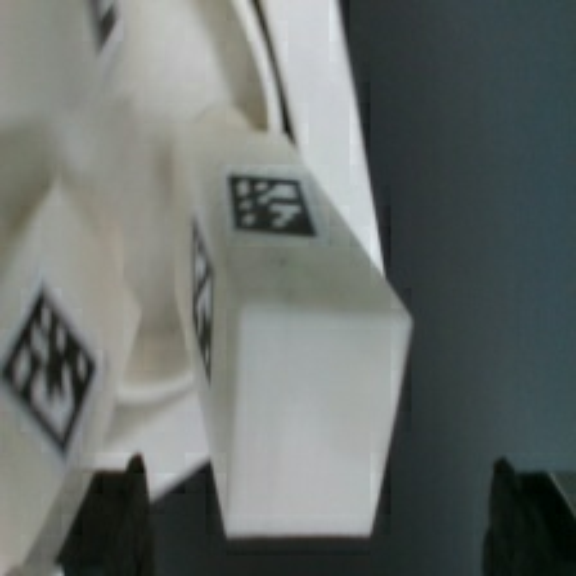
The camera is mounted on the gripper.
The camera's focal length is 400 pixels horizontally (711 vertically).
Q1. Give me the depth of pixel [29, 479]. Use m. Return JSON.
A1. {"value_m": 0.098}

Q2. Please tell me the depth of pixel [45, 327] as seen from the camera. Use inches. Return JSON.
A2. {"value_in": 4.3}

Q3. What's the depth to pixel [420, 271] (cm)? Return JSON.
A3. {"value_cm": 19.2}

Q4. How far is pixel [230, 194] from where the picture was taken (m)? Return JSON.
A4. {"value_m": 0.104}

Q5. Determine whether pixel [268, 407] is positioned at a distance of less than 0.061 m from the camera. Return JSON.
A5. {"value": false}

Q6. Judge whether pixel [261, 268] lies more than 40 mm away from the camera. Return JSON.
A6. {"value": true}

